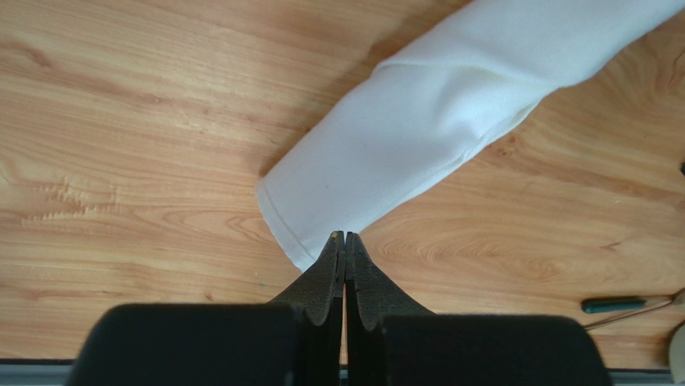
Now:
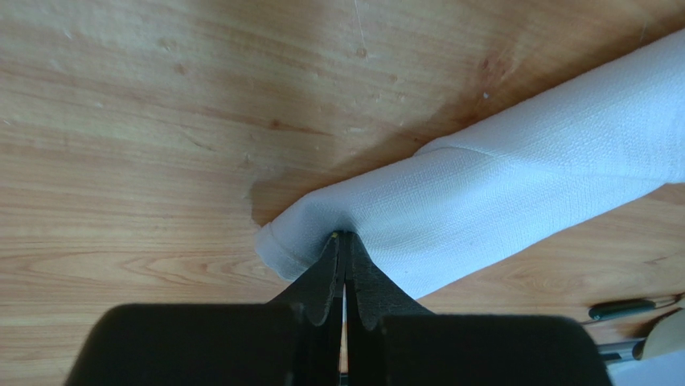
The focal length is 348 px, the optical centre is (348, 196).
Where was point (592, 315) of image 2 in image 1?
[584, 310]
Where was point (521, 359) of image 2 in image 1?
on the gripper
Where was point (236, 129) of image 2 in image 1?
[290, 133]
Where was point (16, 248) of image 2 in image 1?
[181, 206]
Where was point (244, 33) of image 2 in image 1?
[295, 89]
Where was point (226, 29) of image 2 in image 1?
[288, 88]
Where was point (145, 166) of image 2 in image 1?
[249, 155]
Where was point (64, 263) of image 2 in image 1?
[199, 218]
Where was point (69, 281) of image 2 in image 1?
[198, 233]
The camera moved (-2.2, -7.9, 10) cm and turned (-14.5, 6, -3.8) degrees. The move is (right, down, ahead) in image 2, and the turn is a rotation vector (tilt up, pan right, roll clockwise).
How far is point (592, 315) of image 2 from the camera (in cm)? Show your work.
Match in image 1: (584, 310)
Lens distortion: small
With the camera's turn undone = (584, 310) rotated by (14.5, -6, 3.8) degrees = (520, 227)
Disparity in y = 227 - 315 = -88 px
Pixels from centre = 227 - 196 = 31 px
Depth = (focal length * move down - pixels from centre * move ahead) / disparity = (348 * (-7.9) - 31 * 10) / (-88) = (-2749.2 - 310) / (-88) = -3059.2 / (-88) = 34.8 cm
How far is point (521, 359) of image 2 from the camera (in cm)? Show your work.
Match in image 1: it moves with the camera, so can't triangulate
Estimated depth ≈ 3.0 cm
